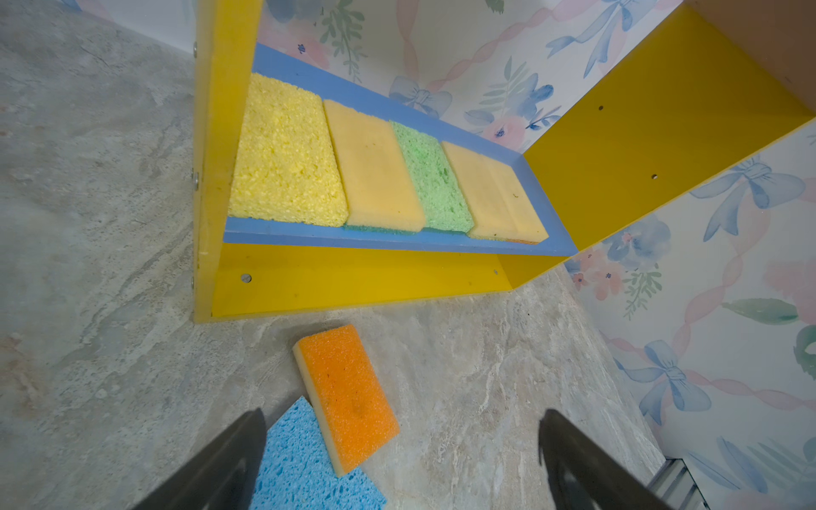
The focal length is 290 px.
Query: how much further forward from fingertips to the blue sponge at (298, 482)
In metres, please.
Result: 0.074 m
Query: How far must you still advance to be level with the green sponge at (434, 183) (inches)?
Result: 8.8 in
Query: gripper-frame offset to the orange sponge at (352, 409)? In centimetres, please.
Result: Left by 4.4 cm, down by 15.2 cm, forward by 12.4 cm
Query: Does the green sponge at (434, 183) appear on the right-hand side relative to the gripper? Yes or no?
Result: Yes
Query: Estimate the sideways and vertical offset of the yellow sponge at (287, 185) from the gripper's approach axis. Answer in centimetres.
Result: Left by 7.3 cm, up by 4.6 cm
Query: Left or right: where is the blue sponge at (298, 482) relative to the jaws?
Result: Left
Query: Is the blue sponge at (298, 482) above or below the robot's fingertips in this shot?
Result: Below
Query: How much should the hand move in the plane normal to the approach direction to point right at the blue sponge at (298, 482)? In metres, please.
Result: Left by 0.083 m, down by 0.171 m
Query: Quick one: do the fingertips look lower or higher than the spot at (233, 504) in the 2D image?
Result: Higher
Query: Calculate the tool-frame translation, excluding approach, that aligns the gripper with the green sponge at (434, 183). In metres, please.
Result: Right by 0.037 m, up by 0.026 m
